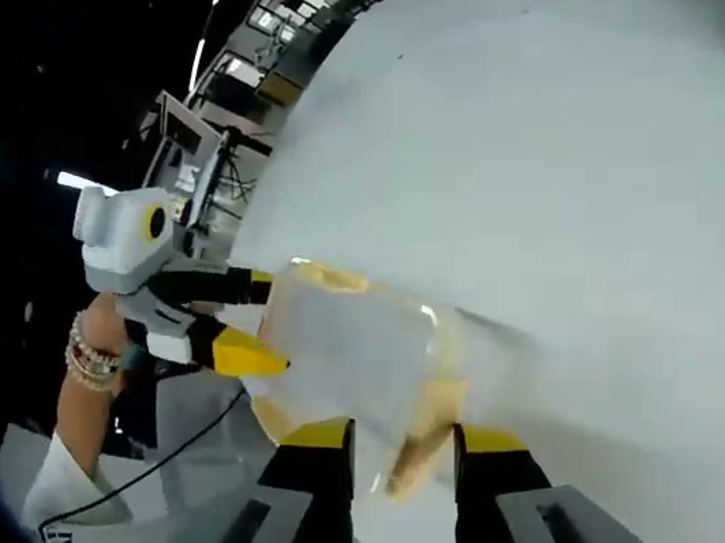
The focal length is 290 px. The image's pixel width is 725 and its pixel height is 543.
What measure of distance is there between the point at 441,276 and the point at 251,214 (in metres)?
0.607

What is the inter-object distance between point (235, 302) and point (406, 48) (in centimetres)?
46.1

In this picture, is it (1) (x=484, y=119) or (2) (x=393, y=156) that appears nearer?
(1) (x=484, y=119)

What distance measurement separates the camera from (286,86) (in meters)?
4.304

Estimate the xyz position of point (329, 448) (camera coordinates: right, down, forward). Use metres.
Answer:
(-0.012, 0.057, 0.082)

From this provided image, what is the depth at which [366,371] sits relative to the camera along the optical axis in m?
0.225

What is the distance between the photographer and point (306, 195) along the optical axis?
0.434 meters

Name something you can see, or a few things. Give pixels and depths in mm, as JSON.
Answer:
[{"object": "yellow latch", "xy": [418, 441], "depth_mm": 105}]

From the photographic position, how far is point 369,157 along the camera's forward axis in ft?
1.080

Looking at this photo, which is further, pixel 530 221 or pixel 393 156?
pixel 393 156

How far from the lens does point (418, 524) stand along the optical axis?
5.81 inches

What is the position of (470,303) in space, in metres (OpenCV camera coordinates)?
(0.070, 0.020, 0.179)

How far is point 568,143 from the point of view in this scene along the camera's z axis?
0.489 feet

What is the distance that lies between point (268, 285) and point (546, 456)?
9.37 inches

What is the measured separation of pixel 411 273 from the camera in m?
0.226

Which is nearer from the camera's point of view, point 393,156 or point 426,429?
point 426,429

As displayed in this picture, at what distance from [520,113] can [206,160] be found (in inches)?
37.92

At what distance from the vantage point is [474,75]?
0.239 meters
